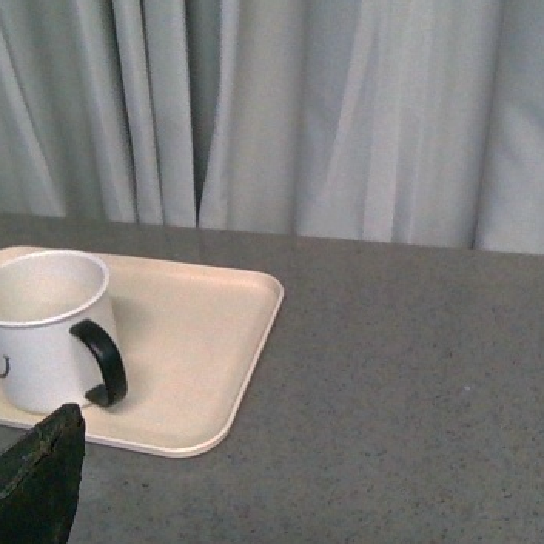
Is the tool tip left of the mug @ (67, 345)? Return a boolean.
False
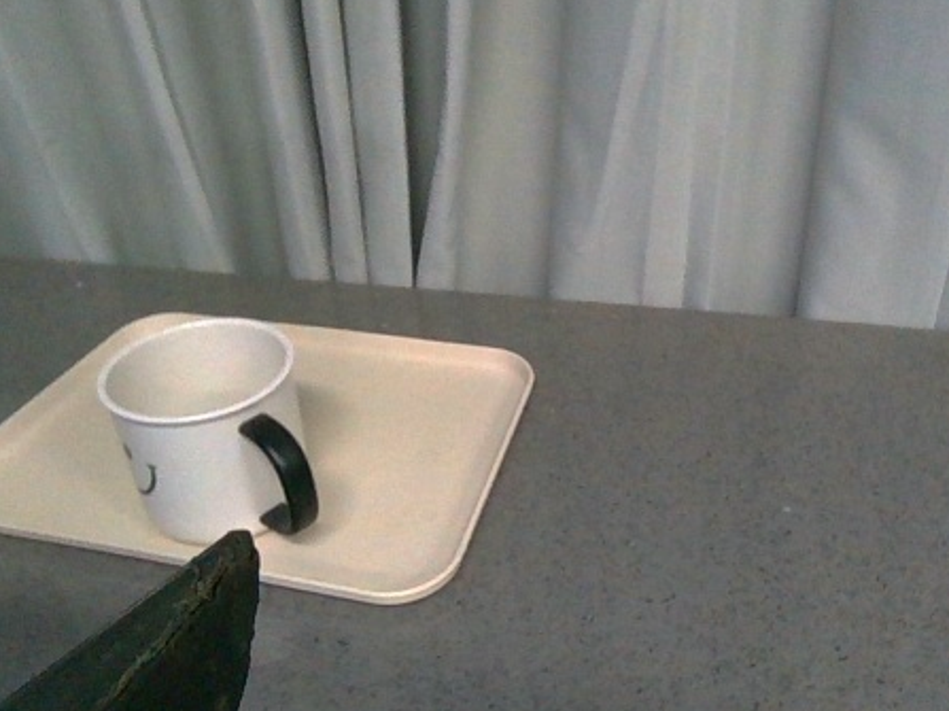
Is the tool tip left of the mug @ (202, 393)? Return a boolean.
False
